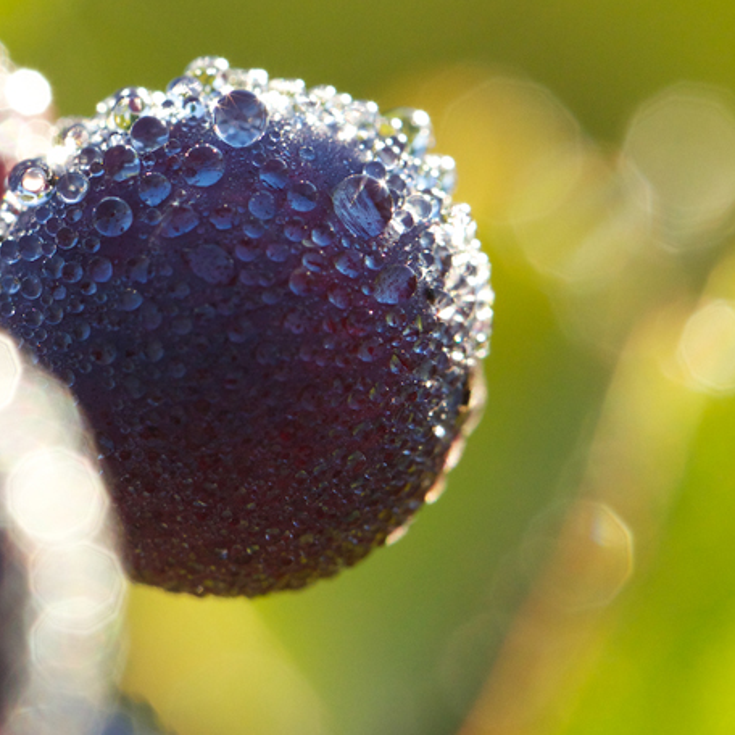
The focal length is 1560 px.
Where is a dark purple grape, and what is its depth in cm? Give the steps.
Location: (250, 318)
Edges: (142, 91), (361, 556)
Apparent size = √((361 − 142)² + (556 − 91)²) = 514 px
Physical size ≈ 1.4 cm
Depth = focal length × physical size ÷ apparent size = 1560 × 1.4 ÷ 514 = 4.2 cm
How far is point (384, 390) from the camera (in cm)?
4.2
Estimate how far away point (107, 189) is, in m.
0.042
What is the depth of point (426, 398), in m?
0.043
